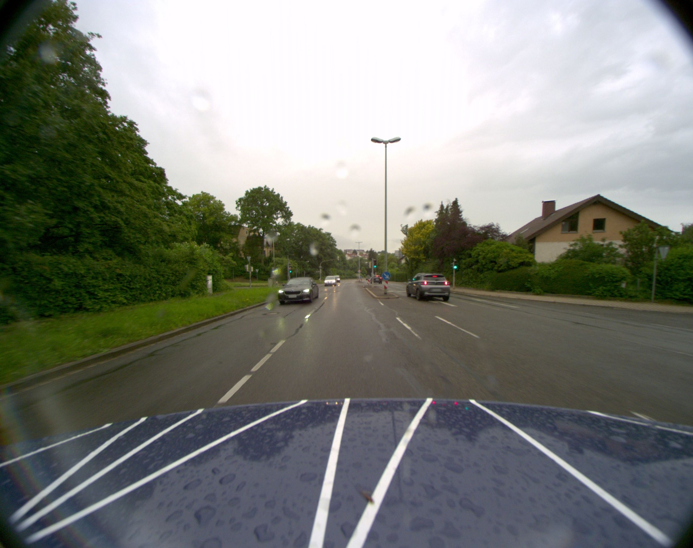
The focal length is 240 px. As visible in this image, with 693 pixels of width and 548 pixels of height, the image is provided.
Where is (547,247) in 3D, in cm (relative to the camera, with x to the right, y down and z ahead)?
(2117, -311, 2579)

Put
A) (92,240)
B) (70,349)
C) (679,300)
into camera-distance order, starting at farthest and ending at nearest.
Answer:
(679,300)
(92,240)
(70,349)

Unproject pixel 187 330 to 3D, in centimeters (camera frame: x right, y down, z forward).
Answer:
(-486, 163, 739)

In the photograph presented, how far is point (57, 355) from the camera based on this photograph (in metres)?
4.48

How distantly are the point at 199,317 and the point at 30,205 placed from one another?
197 inches

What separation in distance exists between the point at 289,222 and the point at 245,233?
1242 cm

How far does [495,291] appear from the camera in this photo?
1987 centimetres

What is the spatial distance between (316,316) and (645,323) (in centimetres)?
1168

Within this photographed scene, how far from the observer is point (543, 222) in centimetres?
2987

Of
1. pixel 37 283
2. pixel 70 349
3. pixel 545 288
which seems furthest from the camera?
pixel 545 288

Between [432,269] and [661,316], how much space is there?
78.3 feet

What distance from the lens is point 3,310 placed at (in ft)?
22.9

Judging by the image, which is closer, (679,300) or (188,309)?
(188,309)

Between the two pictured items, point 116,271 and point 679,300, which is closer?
point 116,271

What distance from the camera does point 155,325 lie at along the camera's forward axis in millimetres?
6737

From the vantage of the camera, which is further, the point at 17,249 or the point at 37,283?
the point at 37,283

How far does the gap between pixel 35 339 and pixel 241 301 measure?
706 cm

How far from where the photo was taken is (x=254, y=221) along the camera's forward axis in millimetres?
54836

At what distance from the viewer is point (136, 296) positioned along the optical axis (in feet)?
38.3

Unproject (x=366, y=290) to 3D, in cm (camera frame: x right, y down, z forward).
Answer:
(179, 134, 2349)

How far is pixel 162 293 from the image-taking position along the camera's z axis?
44.1ft

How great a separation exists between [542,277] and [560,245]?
13135mm

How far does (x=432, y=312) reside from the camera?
10106 mm
